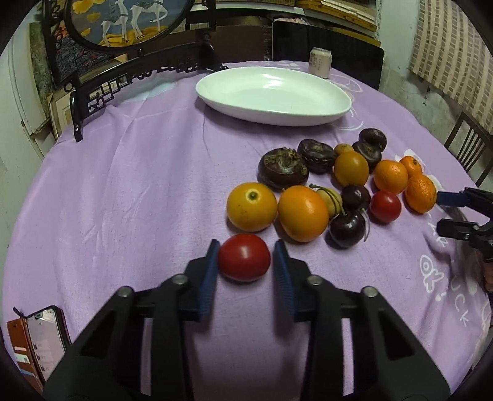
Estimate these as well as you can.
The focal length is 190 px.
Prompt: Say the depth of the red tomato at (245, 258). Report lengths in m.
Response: 0.101 m

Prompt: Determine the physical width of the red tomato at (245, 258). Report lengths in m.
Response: 0.031 m

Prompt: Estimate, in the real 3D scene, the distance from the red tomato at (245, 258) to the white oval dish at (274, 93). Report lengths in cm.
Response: 30.8 cm

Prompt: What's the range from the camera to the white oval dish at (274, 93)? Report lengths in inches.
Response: 12.1 in

